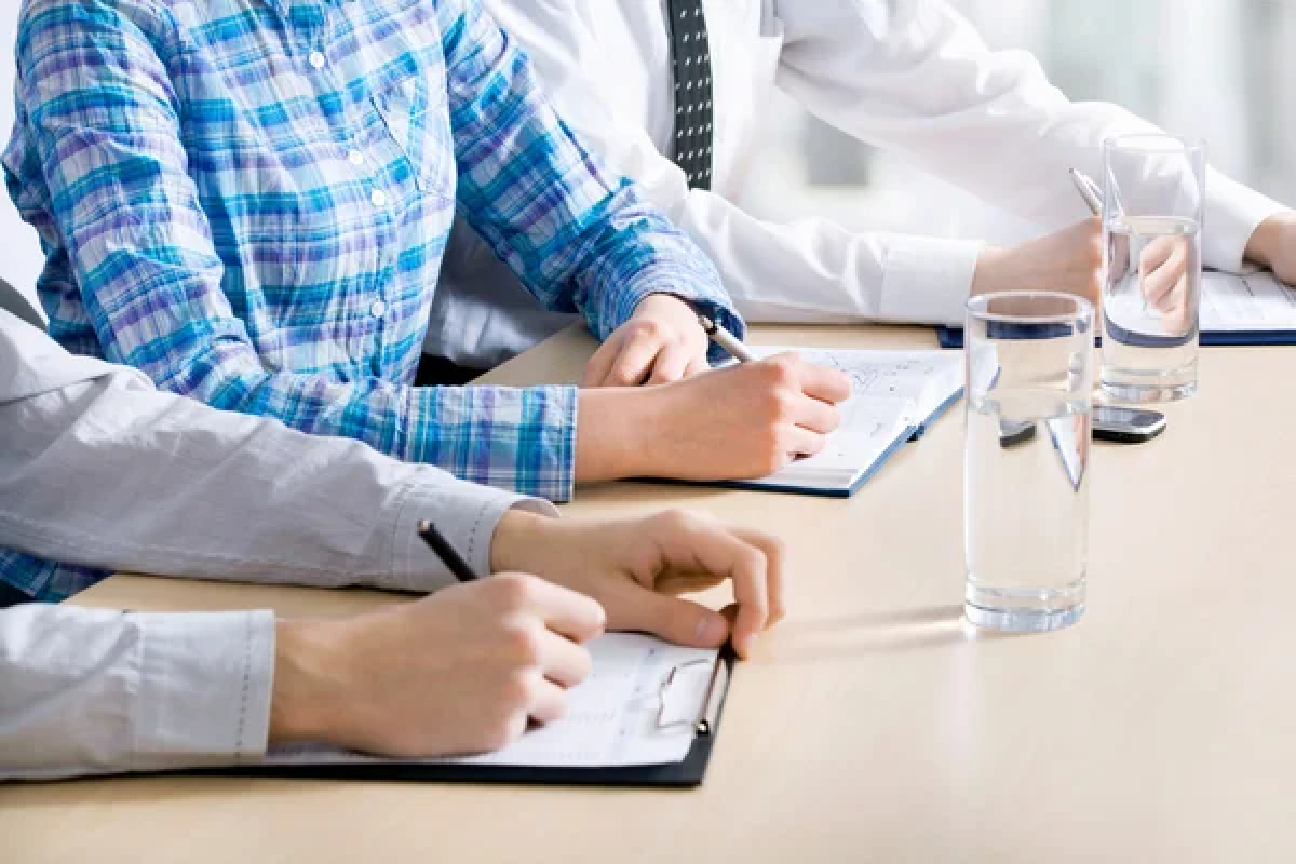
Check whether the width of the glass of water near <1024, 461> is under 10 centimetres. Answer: Yes.
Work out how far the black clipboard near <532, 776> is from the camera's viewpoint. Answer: Roughly 114.6 centimetres.
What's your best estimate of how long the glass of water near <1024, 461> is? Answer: Roughly 16.8 centimetres.
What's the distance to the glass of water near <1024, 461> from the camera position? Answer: Roughly 128.0 centimetres.
